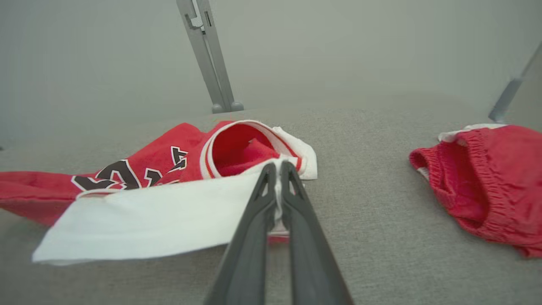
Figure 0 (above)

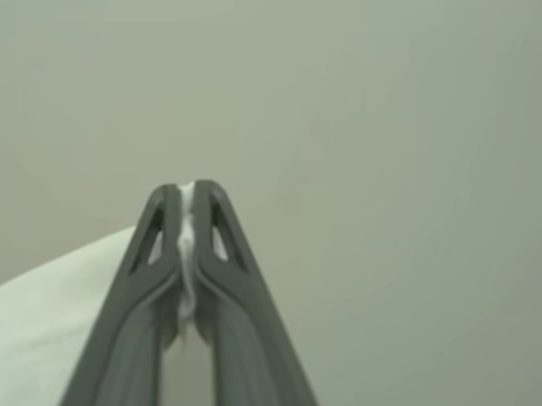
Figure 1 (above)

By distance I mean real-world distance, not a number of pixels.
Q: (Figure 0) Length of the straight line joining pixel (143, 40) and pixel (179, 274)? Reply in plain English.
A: 0.627m
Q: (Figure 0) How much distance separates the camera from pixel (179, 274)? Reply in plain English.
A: Pixel (179, 274) sits about 0.194m away.
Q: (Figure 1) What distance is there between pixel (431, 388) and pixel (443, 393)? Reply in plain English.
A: It comes to 0.015m.
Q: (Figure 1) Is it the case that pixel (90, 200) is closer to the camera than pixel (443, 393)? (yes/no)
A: yes
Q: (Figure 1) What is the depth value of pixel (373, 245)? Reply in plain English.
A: The camera is 0.562m from pixel (373, 245).
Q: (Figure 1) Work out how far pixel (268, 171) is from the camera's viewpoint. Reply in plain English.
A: 0.535m, roughly.
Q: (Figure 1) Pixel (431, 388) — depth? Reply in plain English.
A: Approximately 0.577m.
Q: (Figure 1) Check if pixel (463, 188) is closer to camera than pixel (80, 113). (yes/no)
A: no
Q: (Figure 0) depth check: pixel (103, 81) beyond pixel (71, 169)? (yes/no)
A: yes
